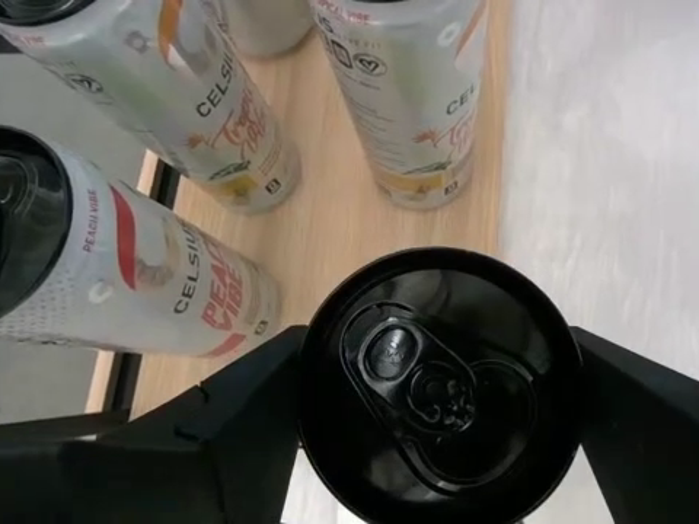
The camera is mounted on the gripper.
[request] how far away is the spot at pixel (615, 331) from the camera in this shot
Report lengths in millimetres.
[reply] approximately 260 millimeters
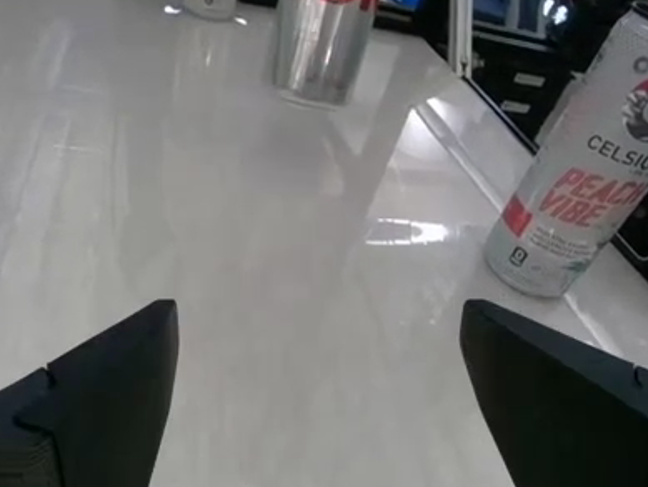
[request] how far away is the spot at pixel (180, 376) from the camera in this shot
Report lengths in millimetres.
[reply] approximately 222 millimeters
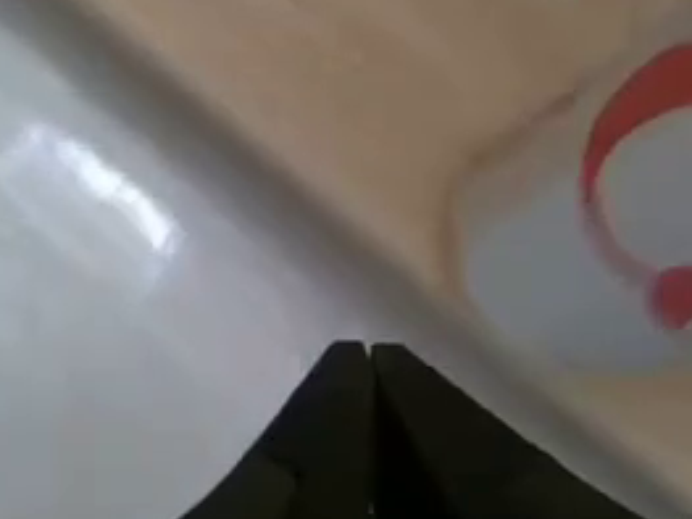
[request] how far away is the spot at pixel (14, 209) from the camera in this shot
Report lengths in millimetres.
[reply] approximately 240 millimeters
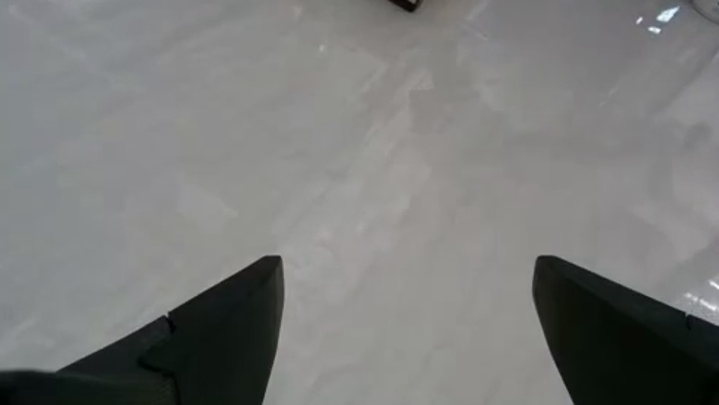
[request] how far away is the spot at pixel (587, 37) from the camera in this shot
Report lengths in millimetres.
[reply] approximately 385 millimeters
